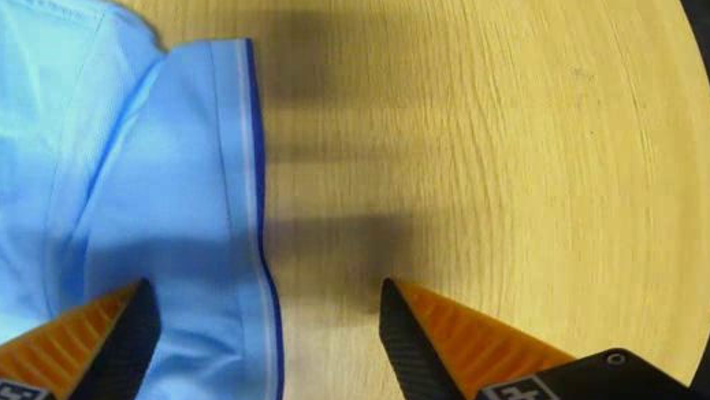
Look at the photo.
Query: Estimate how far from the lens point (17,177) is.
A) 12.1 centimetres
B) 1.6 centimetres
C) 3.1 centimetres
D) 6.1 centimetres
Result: A) 12.1 centimetres
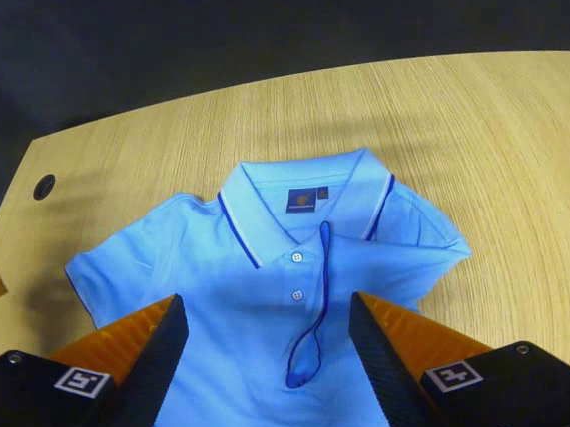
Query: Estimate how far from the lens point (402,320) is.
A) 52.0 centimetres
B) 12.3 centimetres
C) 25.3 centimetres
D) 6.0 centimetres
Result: B) 12.3 centimetres
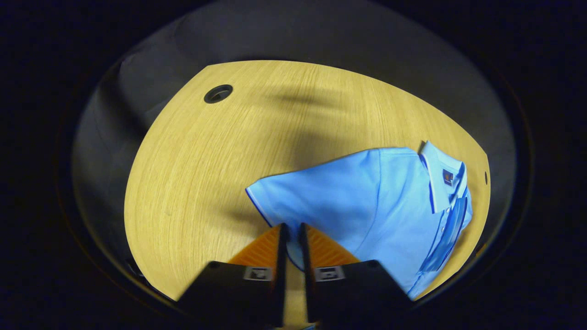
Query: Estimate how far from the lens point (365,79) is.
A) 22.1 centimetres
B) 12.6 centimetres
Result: A) 22.1 centimetres
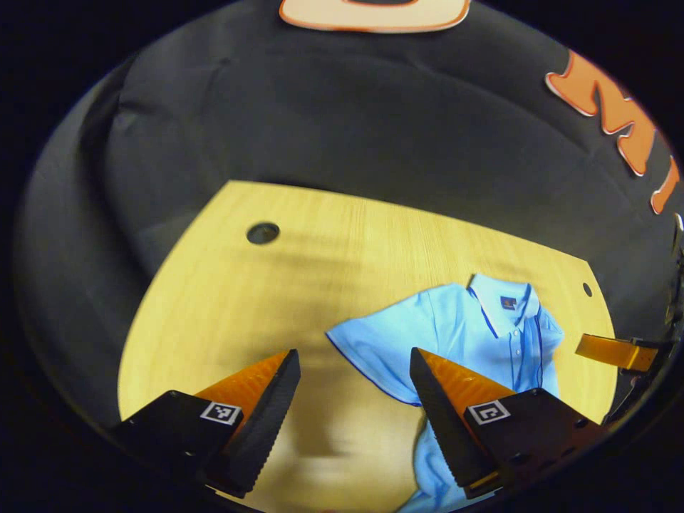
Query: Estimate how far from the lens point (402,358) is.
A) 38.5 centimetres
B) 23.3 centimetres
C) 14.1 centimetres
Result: B) 23.3 centimetres
